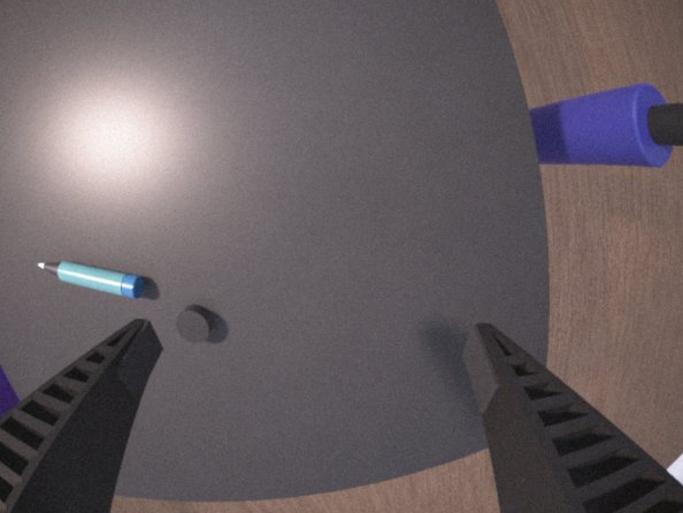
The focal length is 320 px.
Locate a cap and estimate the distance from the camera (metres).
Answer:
(194, 323), 0.218 metres

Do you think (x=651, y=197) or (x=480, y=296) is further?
(x=651, y=197)

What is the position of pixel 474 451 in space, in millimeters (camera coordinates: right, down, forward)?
(144, 214, 287)

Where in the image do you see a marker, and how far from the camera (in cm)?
(97, 278), 20.0 cm

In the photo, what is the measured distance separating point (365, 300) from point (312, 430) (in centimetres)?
13.6

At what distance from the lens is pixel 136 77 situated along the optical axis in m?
0.183

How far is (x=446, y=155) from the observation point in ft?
0.698

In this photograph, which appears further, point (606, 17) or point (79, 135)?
point (606, 17)

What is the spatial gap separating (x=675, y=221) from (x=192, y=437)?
90.54 inches

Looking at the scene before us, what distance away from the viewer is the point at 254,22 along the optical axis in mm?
181

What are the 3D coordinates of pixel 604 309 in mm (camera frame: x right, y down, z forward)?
(1305, 269, 1211)

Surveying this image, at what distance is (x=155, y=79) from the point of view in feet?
0.607

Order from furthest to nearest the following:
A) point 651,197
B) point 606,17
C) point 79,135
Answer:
point 651,197 → point 606,17 → point 79,135

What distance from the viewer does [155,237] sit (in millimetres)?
213

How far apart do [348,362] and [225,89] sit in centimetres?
22.4

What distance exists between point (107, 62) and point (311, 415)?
34.4cm

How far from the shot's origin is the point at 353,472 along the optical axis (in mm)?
280

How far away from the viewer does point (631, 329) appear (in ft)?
4.167

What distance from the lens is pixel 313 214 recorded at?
0.217 m
